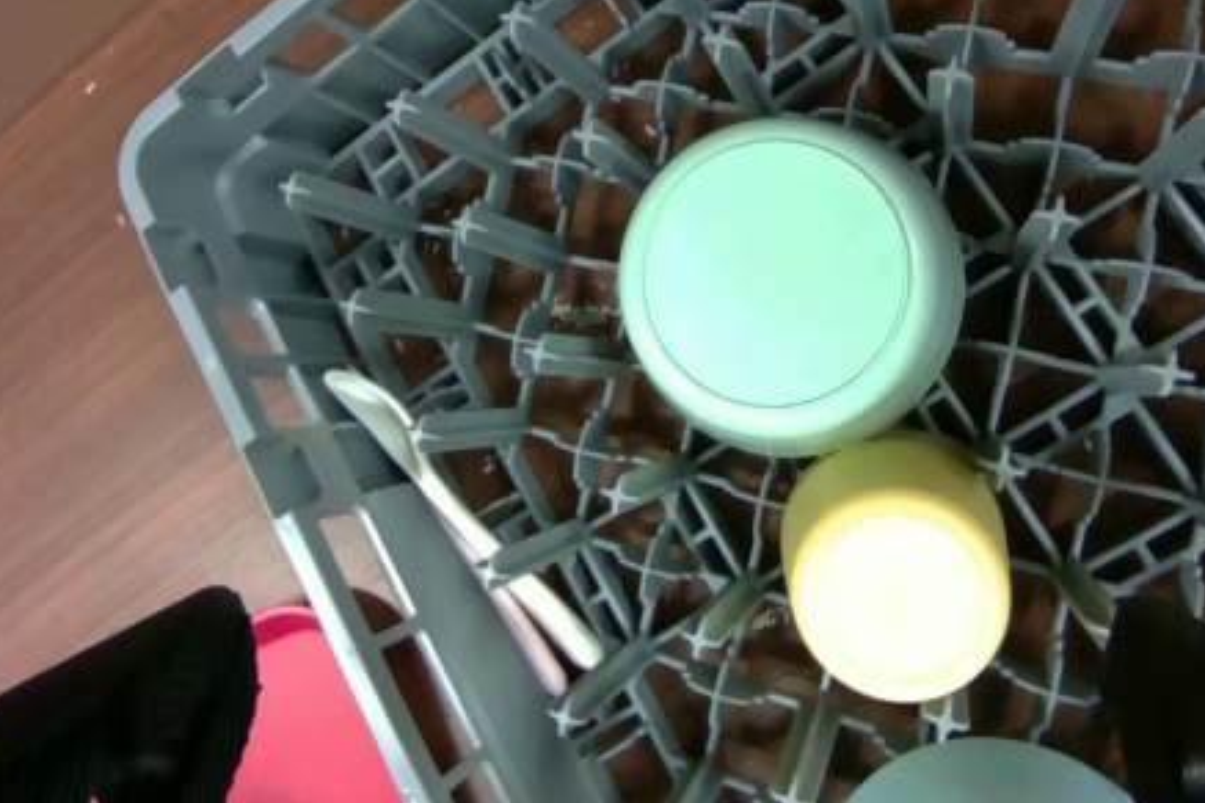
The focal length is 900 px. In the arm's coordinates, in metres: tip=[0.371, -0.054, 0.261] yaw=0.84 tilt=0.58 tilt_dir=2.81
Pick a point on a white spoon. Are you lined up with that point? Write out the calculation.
White spoon: pixel (370, 404)
Going straight down, the gripper lands at: (825, 490)
Offset right in the image ~ -0.184 m
Offset up in the image ~ 0.022 m
Image right, in the arm's axes = (cos(yaw), sin(yaw)) = (cos(0.84), sin(0.84)) = (0.667, 0.745)
Image up, in the arm's axes = (-sin(yaw), cos(yaw)) = (-0.745, 0.667)
Move = offset right * image right + offset up * image up = -0.184 * (0.667, 0.745) + 0.022 * (-0.745, 0.667) = (-0.139, -0.122) m
Target = tip + move = (0.371, -0.054) + (-0.139, -0.122) = (0.232, -0.176) m
Distance to move = sqrt((-0.139)**2 + (-0.122)**2) = 0.185 m
Lined up (within 0.02 m)? 0.185 >= 0.02, so no
